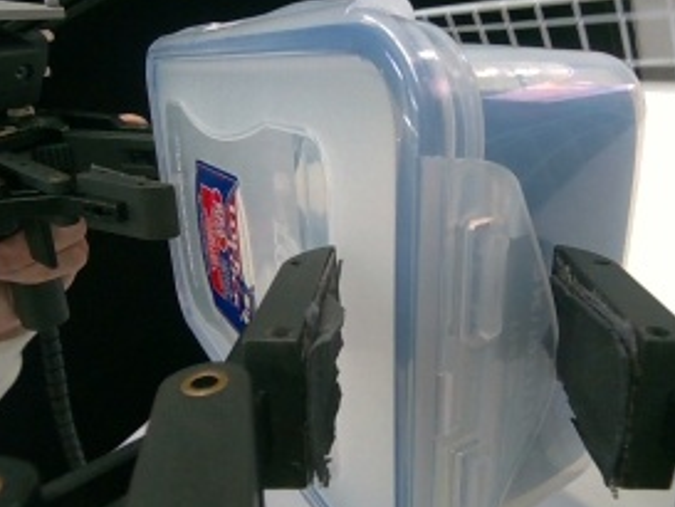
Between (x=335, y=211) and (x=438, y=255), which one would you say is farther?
(x=335, y=211)

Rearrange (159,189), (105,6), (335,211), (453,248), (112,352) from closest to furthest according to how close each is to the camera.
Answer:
(453,248) → (335,211) → (159,189) → (105,6) → (112,352)

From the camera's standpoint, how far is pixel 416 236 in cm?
8.9

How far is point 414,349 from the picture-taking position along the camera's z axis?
9.4 centimetres

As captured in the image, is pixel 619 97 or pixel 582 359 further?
pixel 619 97

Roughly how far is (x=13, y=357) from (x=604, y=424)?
0.341 metres

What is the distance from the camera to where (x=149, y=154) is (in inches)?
10.97

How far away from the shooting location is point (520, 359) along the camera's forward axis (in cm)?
10.7

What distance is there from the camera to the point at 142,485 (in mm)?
55

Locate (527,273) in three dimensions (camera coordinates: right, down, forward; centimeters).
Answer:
(3.7, 0.4, 10.1)

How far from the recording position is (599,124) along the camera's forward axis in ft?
0.365

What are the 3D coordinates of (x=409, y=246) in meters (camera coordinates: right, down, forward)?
(0.012, -0.001, 0.090)

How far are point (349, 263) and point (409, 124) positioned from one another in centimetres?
4.9

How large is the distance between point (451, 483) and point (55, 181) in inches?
7.55

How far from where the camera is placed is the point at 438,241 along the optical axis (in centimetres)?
8.9

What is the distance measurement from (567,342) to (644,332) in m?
0.025

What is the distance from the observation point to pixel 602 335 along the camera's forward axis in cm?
8.0

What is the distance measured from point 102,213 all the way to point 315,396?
0.179m

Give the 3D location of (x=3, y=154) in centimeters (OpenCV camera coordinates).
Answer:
(-14.7, -4.4, 25.7)

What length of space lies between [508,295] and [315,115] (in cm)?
6.8

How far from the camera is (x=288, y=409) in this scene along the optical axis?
0.246ft

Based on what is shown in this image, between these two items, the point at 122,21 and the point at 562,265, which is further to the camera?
the point at 122,21

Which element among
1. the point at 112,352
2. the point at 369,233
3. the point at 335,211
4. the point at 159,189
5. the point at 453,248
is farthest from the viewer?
the point at 112,352
